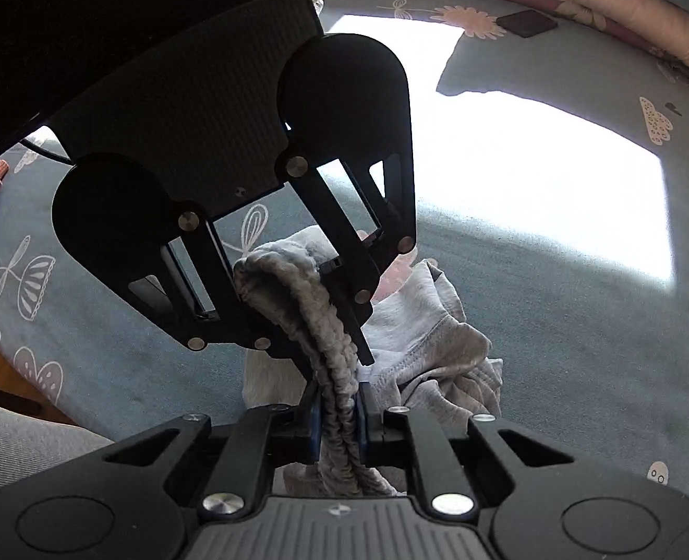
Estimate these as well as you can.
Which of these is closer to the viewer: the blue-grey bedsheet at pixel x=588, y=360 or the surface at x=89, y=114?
surface at x=89, y=114
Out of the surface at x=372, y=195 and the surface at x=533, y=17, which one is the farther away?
surface at x=533, y=17
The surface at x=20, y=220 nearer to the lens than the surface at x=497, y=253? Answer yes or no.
no
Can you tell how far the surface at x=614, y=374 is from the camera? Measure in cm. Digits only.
31.8
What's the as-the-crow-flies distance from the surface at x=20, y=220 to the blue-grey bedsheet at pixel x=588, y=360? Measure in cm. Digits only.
87.5
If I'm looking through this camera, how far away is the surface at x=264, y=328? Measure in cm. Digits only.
16.9
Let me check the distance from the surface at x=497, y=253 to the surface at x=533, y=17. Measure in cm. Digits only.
62.9
